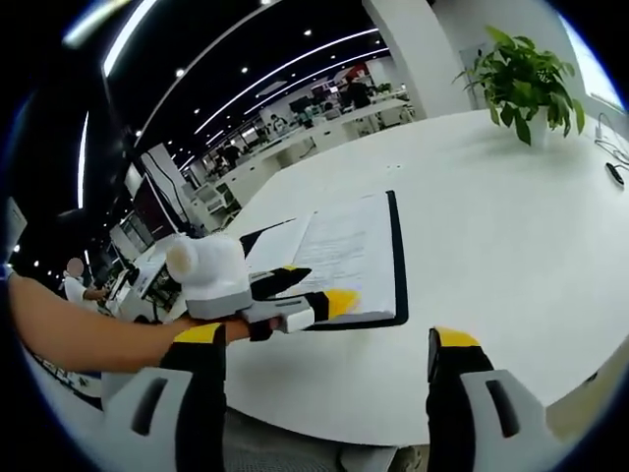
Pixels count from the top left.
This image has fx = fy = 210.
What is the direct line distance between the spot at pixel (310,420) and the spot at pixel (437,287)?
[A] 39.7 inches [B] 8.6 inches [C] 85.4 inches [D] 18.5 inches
B
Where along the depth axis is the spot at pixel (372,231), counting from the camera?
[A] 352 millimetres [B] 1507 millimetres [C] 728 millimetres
A
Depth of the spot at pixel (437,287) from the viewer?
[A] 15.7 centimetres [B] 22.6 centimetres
B
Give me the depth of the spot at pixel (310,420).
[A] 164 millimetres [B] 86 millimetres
A
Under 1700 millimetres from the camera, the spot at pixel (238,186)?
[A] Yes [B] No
B
